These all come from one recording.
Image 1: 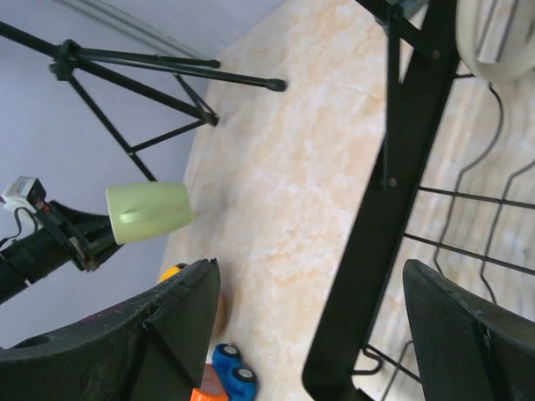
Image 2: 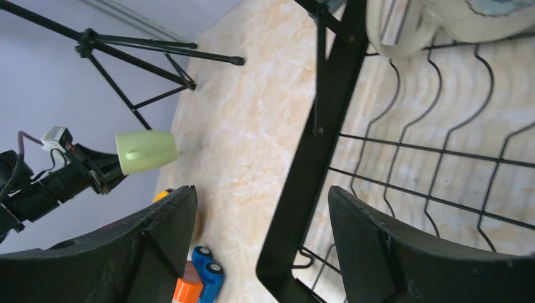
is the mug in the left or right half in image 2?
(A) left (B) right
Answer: (A) left
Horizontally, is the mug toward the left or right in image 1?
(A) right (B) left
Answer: (B) left
